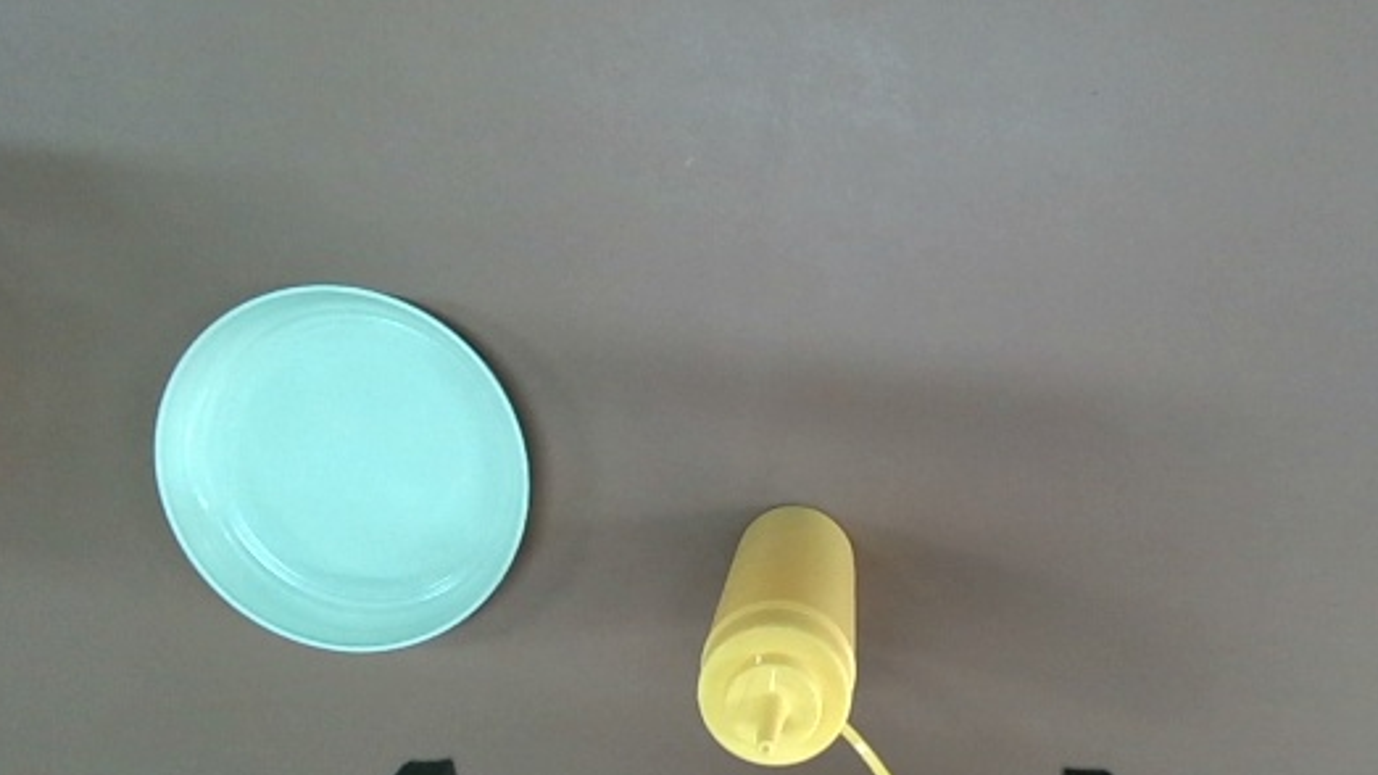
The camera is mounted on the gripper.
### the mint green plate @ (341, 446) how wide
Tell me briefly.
19.7cm or so.

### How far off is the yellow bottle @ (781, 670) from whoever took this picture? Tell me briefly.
Depth: 39.6cm.

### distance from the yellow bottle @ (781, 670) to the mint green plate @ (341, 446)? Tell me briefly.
I get 30.2cm.

